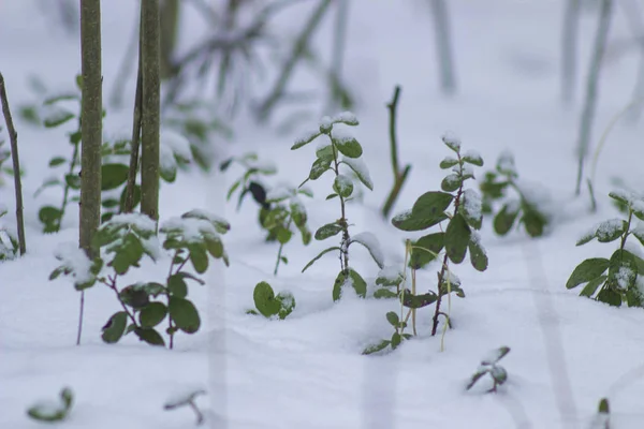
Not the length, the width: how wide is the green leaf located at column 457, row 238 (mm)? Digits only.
13
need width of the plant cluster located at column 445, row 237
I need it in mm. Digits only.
51
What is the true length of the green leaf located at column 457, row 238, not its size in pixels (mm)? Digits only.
27
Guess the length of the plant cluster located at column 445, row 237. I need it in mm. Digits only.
102
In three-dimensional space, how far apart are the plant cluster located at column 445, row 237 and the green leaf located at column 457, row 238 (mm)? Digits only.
6
